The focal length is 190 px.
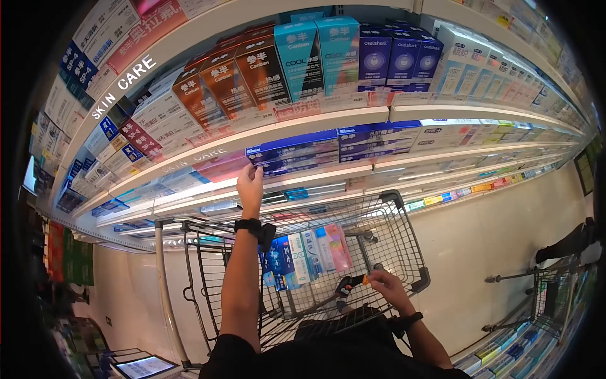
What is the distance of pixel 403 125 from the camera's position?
412 mm

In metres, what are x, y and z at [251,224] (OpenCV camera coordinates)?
(-0.135, 0.062, 0.414)

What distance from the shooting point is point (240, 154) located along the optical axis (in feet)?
1.66

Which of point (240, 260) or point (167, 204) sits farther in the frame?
point (167, 204)

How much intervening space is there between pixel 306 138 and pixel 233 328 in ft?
1.34

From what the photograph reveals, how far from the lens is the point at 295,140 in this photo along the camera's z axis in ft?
1.41

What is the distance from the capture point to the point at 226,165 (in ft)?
1.79

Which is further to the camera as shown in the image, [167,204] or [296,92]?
[167,204]

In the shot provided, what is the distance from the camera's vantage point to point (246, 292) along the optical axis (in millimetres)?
322

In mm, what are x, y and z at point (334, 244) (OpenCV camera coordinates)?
(88, 193, 753)

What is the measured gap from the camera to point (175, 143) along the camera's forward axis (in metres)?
0.33

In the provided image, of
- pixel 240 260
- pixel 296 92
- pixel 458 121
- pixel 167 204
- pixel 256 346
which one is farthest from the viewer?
pixel 167 204

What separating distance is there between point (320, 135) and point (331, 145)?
0.04 meters

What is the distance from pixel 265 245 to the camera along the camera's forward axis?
43.9cm

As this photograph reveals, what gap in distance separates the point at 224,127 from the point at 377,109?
12.04 inches

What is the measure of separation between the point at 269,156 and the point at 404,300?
1.640ft

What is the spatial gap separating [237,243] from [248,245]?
22 millimetres

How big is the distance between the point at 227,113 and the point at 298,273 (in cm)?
63.4

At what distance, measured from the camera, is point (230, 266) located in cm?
34.5

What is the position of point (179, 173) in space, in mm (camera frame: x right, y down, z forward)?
(-439, -76, 531)

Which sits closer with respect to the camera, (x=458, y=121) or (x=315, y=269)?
(x=458, y=121)

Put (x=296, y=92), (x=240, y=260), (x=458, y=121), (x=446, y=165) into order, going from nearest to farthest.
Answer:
(x=296, y=92)
(x=240, y=260)
(x=458, y=121)
(x=446, y=165)

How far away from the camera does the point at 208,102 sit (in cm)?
27.6
